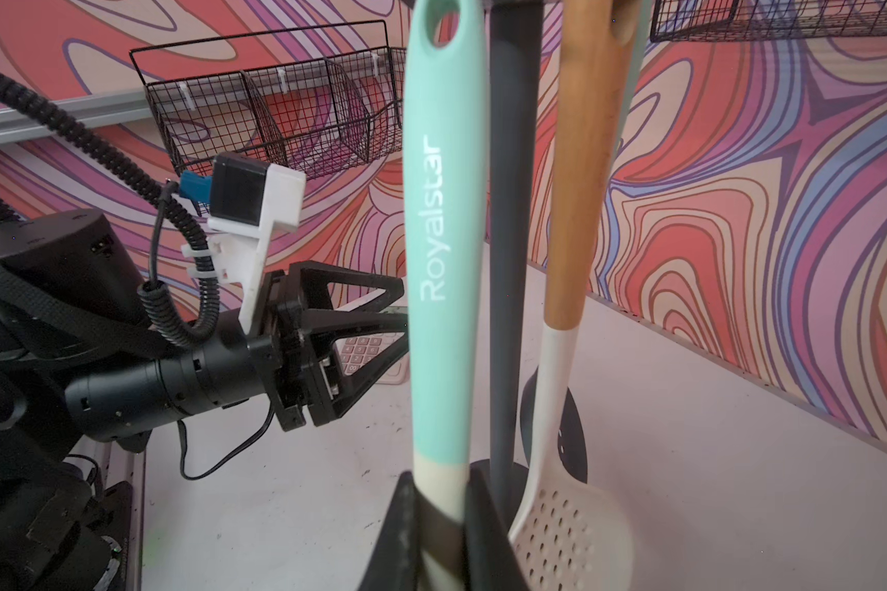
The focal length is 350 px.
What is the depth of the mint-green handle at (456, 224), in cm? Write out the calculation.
Real size: about 1.5 cm
Opposite edges: (405, 224), (484, 225)
Size in the image = sqrt((484 - 405)^2 + (225 - 224)^2) = 79 px
Depth = focal length * real size / size in the image = 350 * 1.5 / 79 = 6.6 cm
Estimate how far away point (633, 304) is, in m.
0.619
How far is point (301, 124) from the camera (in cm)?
57.3
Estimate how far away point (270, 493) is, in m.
0.407
